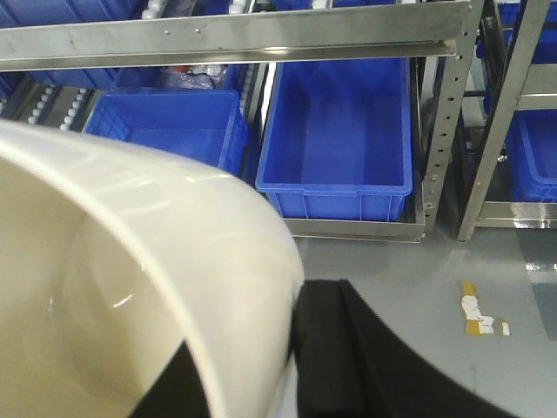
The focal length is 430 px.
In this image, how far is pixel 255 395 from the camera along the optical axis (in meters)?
0.08

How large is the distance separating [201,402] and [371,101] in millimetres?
1247

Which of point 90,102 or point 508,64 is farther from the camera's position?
point 90,102

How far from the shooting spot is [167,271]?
0.251ft

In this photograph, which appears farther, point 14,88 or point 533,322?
point 14,88

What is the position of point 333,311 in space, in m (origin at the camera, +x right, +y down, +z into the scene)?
(0.013, 0.027, 0.099)

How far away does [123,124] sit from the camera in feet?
4.28

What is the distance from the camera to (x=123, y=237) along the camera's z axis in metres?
0.08

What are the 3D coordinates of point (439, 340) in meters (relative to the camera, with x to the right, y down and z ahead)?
(0.391, 0.356, 1.053)

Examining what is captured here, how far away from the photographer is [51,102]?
4.974 ft

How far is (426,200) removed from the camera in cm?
108.2

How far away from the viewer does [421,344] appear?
1055 mm

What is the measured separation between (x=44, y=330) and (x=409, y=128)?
0.92 m

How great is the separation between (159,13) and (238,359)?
811 millimetres

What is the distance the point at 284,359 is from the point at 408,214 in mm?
1012

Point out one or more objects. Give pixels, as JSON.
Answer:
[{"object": "white bin", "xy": [131, 262]}]

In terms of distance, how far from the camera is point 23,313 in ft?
0.54

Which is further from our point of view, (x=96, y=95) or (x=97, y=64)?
(x=96, y=95)
